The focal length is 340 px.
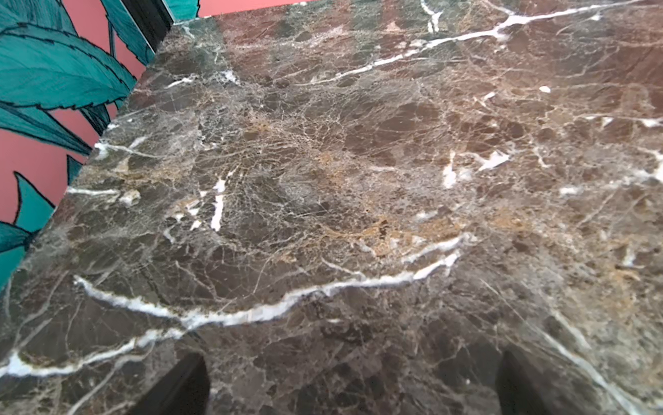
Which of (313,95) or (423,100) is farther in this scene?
(313,95)

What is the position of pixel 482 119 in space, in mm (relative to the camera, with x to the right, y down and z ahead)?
(102, -56, 220)

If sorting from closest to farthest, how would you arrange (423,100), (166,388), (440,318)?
(166,388), (440,318), (423,100)

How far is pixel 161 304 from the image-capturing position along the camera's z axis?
19.9cm

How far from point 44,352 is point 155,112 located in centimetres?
18.1

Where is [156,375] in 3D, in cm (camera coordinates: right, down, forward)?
(-8.5, 7.6, 17.8)

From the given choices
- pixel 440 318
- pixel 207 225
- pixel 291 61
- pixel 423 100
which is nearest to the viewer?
pixel 440 318

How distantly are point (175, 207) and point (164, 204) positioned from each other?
0.034 ft

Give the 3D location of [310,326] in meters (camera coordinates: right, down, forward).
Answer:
(-0.010, 0.054, 0.174)

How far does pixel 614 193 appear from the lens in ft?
0.575

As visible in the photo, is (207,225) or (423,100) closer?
(207,225)

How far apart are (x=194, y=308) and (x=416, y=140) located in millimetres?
163

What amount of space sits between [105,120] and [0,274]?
16.4cm

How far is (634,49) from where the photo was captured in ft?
0.739

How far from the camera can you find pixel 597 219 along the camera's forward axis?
0.170 m

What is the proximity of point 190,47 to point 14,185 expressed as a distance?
0.618 feet

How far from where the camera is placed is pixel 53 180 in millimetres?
316

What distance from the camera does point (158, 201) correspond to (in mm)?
241

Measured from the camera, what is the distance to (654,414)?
129 millimetres

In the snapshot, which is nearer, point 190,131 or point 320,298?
point 320,298

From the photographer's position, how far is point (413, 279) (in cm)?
17.5

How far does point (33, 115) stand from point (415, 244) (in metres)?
0.334

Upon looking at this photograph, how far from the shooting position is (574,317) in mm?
151
